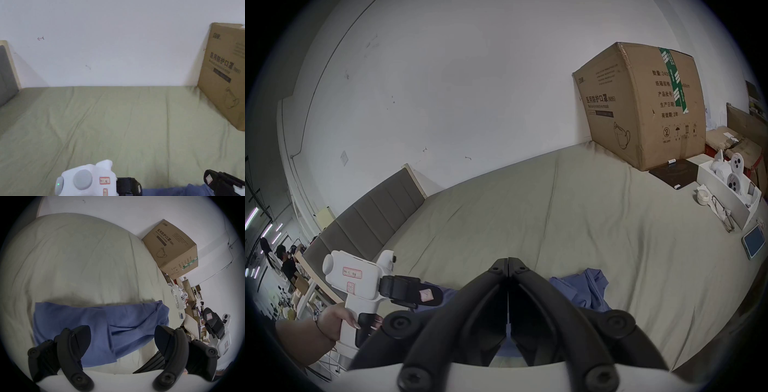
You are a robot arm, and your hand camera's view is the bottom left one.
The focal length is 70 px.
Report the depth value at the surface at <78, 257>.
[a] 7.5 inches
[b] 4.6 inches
a
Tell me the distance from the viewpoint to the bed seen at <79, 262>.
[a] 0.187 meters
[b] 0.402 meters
a
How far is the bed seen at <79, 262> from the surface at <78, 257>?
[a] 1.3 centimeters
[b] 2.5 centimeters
b
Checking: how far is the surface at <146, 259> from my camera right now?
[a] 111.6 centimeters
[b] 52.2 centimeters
b
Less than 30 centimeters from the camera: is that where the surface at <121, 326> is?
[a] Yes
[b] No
a
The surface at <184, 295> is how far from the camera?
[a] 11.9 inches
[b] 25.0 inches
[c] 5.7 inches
b
